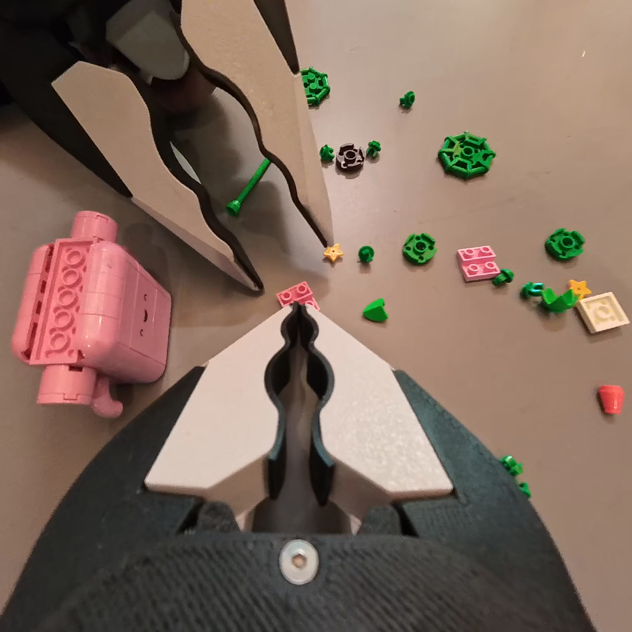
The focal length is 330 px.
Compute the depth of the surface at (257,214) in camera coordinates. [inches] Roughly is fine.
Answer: About 7 in from the camera.
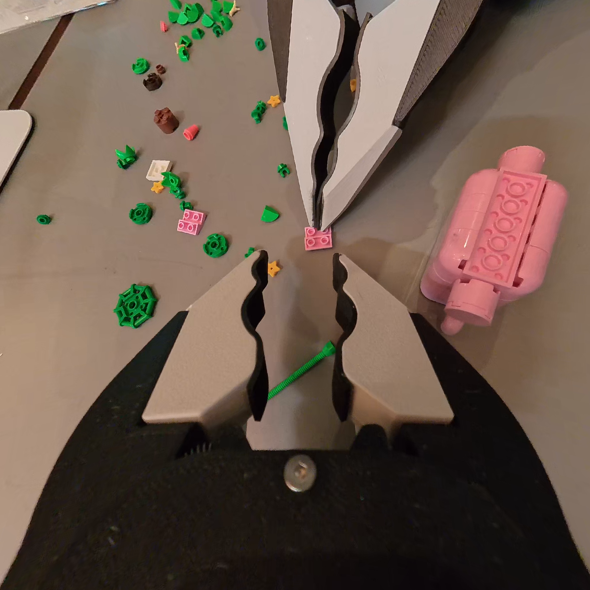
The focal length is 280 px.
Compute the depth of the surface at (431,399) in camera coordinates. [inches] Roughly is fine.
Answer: About 3 in from the camera.
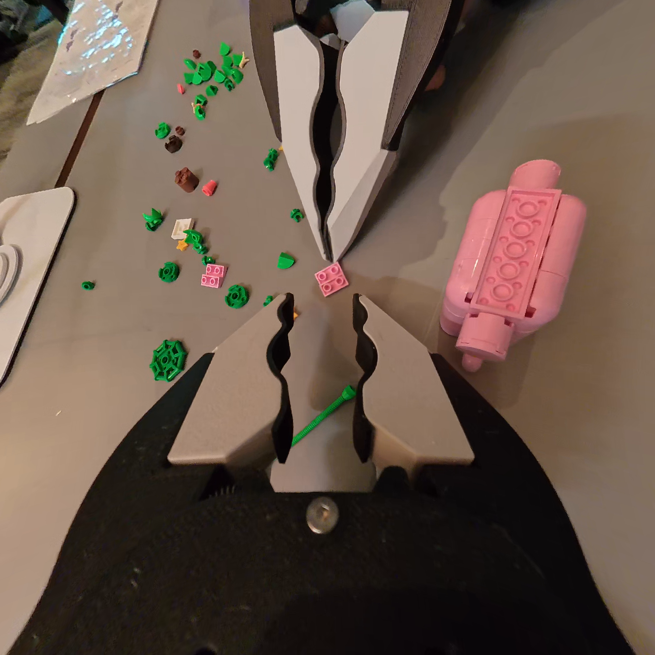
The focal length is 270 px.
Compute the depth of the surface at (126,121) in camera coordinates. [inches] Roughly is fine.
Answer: About 12 in from the camera.
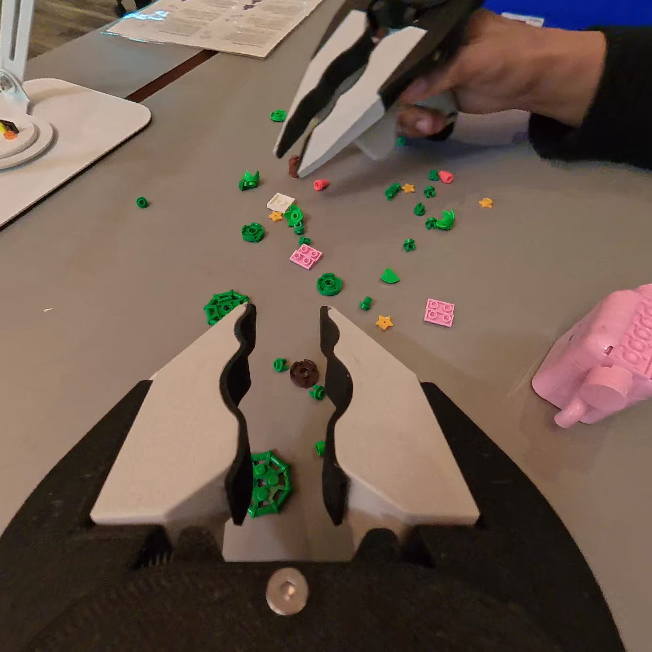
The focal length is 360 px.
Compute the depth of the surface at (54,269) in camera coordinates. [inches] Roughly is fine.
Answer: About 9 in from the camera.
